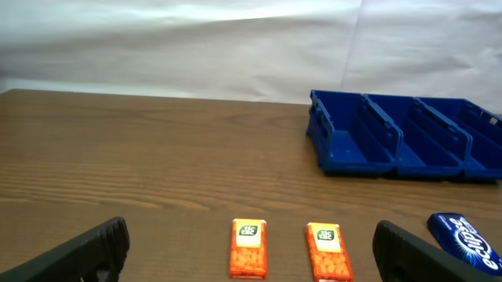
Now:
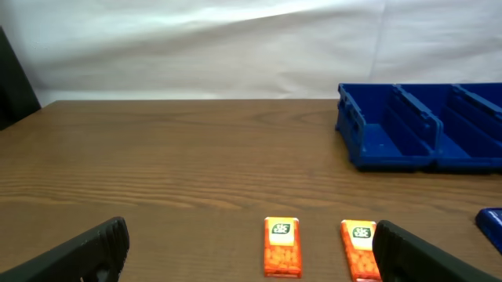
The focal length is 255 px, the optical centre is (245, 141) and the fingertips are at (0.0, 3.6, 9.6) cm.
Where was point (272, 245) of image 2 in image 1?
[239, 247]
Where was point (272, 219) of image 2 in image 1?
[240, 221]
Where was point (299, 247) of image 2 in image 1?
[265, 248]
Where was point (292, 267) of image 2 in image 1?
[257, 269]
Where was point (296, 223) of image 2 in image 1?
[263, 225]
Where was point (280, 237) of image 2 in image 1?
[247, 239]
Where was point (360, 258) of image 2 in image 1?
[323, 259]
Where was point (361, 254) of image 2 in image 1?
[324, 256]
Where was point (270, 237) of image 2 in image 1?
[237, 239]
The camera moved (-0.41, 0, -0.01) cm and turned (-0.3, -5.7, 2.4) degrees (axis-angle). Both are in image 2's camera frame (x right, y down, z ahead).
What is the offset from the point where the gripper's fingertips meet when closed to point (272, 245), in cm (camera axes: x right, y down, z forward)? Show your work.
In image 1: (239, 247)
Lens distortion: small
With the camera's turn undone = (239, 247) rotated by (0.3, 5.7, -2.4) degrees = (269, 245)
Parallax in x = 269 − 272 = -3 px, too small to triangulate
Depth by eye ≈ 26.2 cm
Right of the camera = (x − centre x) × depth / focal length = (272 − 245) × 26.2 / 255 = 2.8 cm
Down from the camera = (y − centre y) × depth / focal length = (245 − 141) × 26.2 / 255 = 10.7 cm
Offset = (right, down, depth) − fingertips = (2.8, 10.7, 26.2) − (0.0, 3.6, 9.6) = (2.8, 7.1, 16.6) cm
Between the fingers? no
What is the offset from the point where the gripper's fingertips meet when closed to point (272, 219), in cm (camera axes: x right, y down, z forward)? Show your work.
In image 1: (240, 221)
Lens distortion: small
With the camera's turn undone = (240, 221) rotated by (0.3, 5.7, -2.4) degrees = (269, 219)
Parallax in x = 269 − 272 = -3 px, too small to triangulate
Depth by eye ≈ 28.8 cm
Right of the camera = (x − centre x) × depth / focal length = (272 − 245) × 28.8 / 255 = 3.0 cm
Down from the camera = (y − centre y) × depth / focal length = (219 − 141) × 28.8 / 255 = 8.8 cm
Offset = (right, down, depth) − fingertips = (3.0, 8.8, 28.8) − (0.0, 3.6, 9.6) = (3.0, 5.2, 19.2) cm
Between the fingers? no
